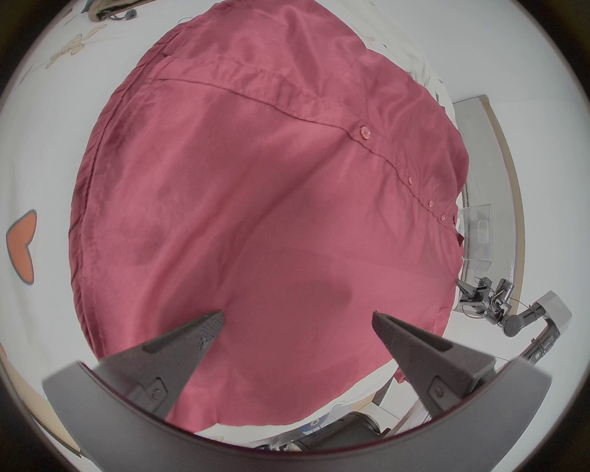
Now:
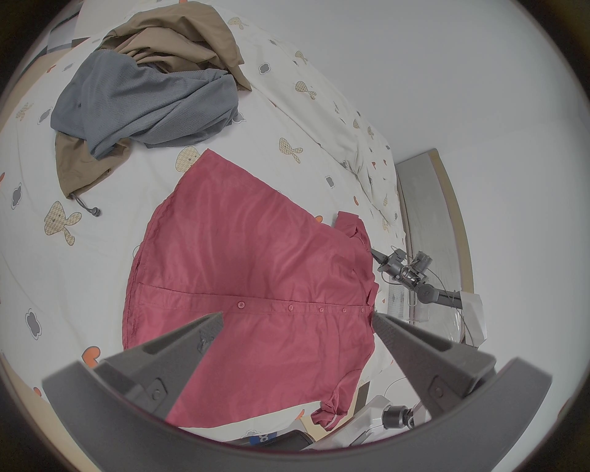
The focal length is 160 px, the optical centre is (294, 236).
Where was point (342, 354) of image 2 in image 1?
[438, 281]
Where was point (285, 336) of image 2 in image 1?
[407, 222]
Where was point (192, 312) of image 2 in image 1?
[280, 106]
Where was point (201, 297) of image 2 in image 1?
[299, 90]
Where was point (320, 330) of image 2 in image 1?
[430, 235]
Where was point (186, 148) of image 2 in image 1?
out of view
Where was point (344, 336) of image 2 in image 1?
[441, 256]
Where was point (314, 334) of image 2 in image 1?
[426, 237]
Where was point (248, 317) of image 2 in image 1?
[373, 161]
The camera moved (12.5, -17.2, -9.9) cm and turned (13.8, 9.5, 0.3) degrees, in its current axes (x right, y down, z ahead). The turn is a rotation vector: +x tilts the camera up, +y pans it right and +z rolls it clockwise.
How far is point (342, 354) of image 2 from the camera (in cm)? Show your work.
Same point in image 1: (438, 281)
Lens distortion: too large to triangulate
Depth ≈ 37.4 cm
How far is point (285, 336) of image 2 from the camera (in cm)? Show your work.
Same point in image 1: (407, 222)
Lens distortion: too large to triangulate
Depth ≈ 28.6 cm
